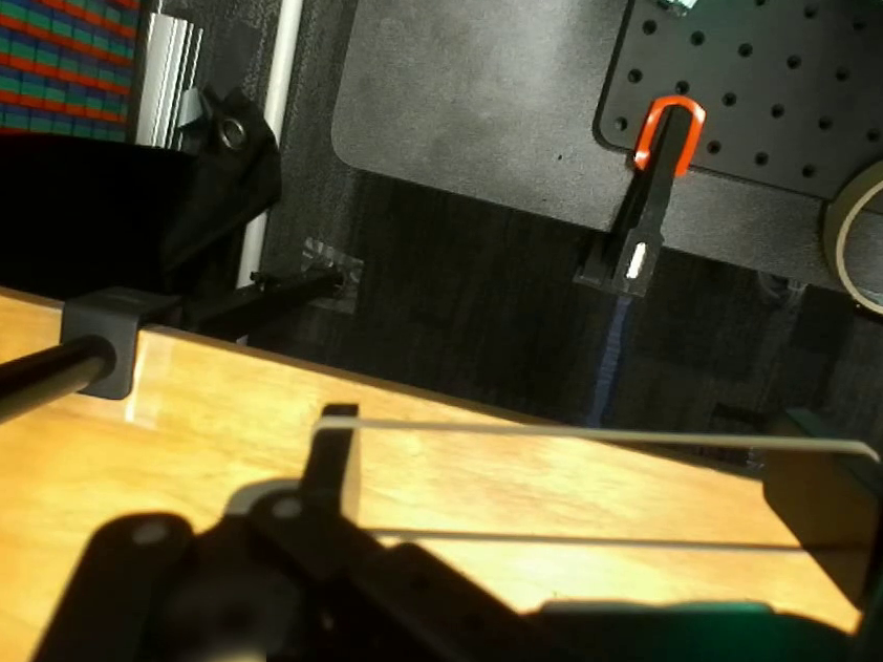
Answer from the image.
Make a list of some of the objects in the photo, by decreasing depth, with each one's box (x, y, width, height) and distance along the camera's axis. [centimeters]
1. black metal rod: [180, 266, 165, 74]; 79.6 cm
2. black orange clamp: [576, 95, 130, 202]; 39.3 cm

